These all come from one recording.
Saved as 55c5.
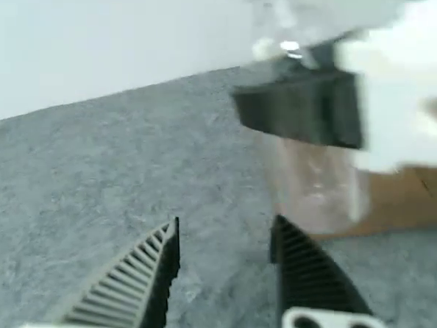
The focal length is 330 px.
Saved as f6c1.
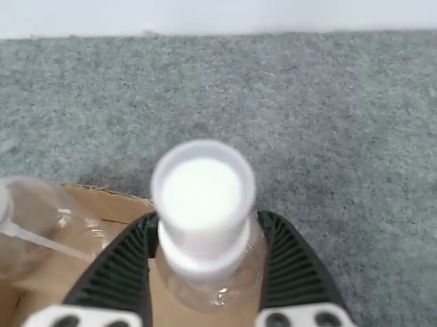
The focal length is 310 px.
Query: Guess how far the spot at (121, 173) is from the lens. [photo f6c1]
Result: 233 mm
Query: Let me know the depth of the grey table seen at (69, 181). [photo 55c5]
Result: 366 mm
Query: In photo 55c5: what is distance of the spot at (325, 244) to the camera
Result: 290 mm
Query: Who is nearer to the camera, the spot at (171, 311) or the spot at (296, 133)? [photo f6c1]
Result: The spot at (171, 311)
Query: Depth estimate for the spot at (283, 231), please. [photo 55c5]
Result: 115 mm
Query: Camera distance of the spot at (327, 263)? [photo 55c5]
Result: 97 mm
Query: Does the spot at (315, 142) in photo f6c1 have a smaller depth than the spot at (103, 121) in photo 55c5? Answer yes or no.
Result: Yes
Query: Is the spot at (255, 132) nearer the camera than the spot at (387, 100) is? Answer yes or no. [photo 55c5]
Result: No
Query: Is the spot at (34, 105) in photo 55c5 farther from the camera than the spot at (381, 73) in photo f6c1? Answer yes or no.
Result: Yes
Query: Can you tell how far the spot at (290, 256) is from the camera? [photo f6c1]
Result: 101 mm
